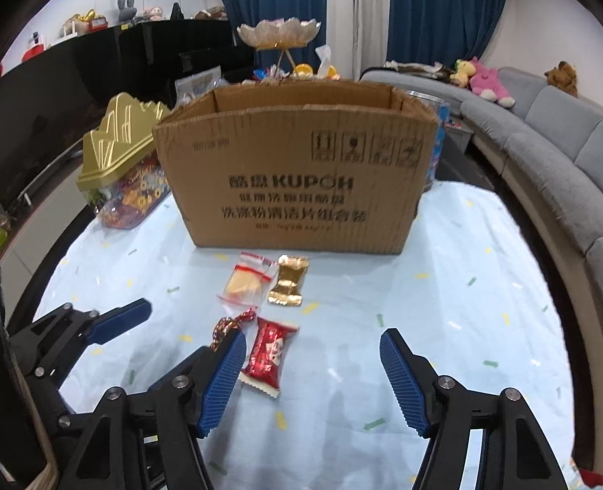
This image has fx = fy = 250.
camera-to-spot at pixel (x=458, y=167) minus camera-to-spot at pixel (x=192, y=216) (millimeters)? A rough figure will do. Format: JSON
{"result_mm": 182}
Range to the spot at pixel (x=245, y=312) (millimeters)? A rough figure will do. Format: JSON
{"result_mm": 211}
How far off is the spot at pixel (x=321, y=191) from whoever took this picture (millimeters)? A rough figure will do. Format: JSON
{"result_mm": 202}
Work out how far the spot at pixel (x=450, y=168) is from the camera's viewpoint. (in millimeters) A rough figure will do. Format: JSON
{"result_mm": 413}
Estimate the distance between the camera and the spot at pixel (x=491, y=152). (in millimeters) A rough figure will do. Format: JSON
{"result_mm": 1016}
